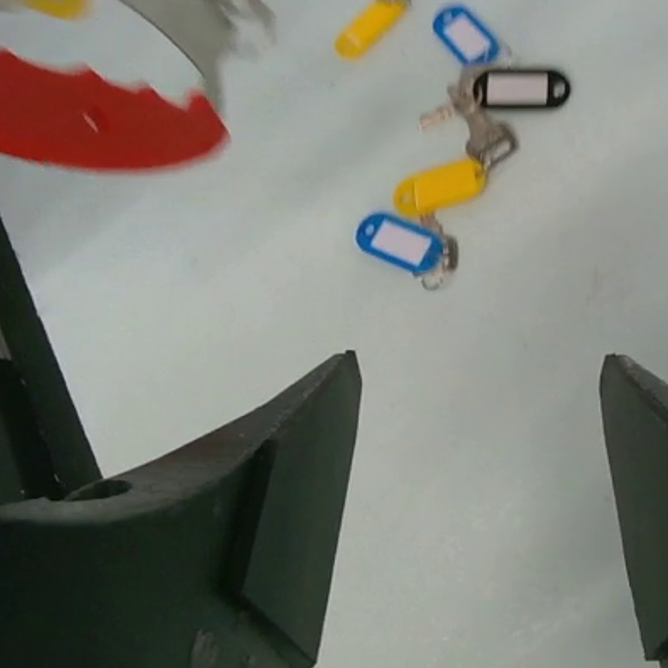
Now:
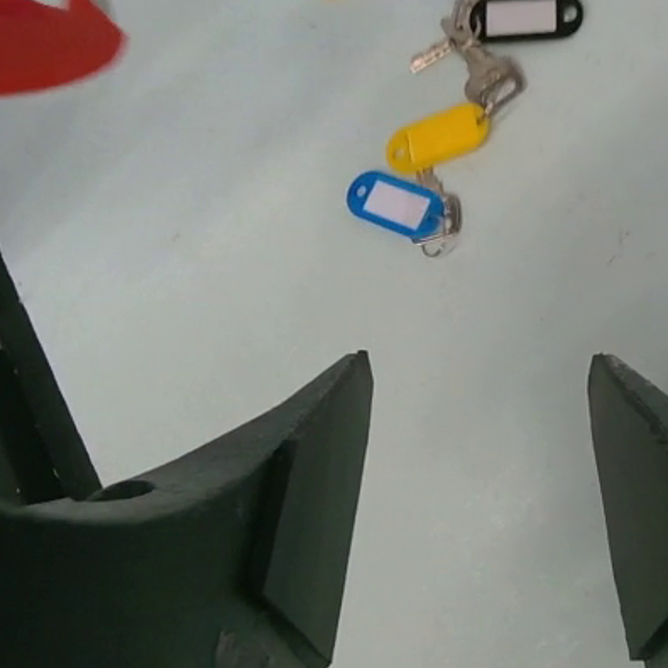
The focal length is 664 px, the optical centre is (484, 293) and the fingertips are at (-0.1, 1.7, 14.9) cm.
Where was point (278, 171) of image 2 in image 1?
[293, 208]
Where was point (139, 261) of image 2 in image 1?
[156, 282]
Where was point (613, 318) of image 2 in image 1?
[590, 348]
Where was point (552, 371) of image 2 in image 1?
[537, 392]
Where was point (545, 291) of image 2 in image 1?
[530, 323]
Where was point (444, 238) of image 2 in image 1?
[442, 274]
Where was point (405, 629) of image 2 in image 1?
[392, 627]
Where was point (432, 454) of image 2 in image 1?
[424, 463]
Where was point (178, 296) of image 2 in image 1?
[191, 315]
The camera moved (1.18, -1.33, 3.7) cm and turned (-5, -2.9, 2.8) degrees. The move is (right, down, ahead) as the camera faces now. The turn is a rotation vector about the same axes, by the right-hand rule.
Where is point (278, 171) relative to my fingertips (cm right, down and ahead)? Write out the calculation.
Same point in image 1: (293, 208)
Lens distortion: small
Corrected for the turn = (293, 208) rotated by (5, 2.9, -2.8) degrees = (321, 159)
Parallax in x = 321 - 278 = 43 px
Pixels from centre = 321 - 484 = -163 px
Depth = (focal length * move right - pixels from centre * move ahead) / parallax = (664 * 1.18 - (-163) * 3.7) / 43 = (783.52 - (-603.1)) / 43 = 1386.62 / 43 = 32.2 cm
Right of the camera = (x - centre x) * depth / focal length = (278 - 484) * 32.2 / 664 = -10.0 cm
Down from the camera = (y - centre y) * depth / focal length = (171 - 293) * 32.2 / 664 = -5.9 cm
From the fingertips = (right, down, depth) - fingertips = (-10.0, -5.9, 32.2) - (-0.1, 1.7, 14.9) = (-9.9, -7.6, 17.3) cm
Would closing now pinch that exact spot? no
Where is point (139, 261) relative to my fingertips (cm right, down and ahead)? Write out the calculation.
Same point in image 1: (156, 282)
Lens distortion: small
Corrected for the turn = (156, 282) rotated by (5, 2.9, -2.8) degrees = (194, 240)
Parallax in x = 194 - 139 = 55 px
Pixels from centre = 194 - 484 = -290 px
Depth = (focal length * move right - pixels from centre * move ahead) / parallax = (664 * 1.18 - (-290) * 3.7) / 55 = (783.52 - (-1073)) / 55 = 1856.52 / 55 = 33.8 cm
Right of the camera = (x - centre x) * depth / focal length = (139 - 484) * 33.8 / 664 = -17.6 cm
Down from the camera = (y - centre y) * depth / focal length = (261 - 293) * 33.8 / 664 = -1.6 cm
From the fingertips = (right, down, depth) - fingertips = (-17.6, -1.6, 33.8) - (-0.1, 1.7, 14.9) = (-17.5, -3.3, 18.9) cm
Would closing now pinch that exact spot? no
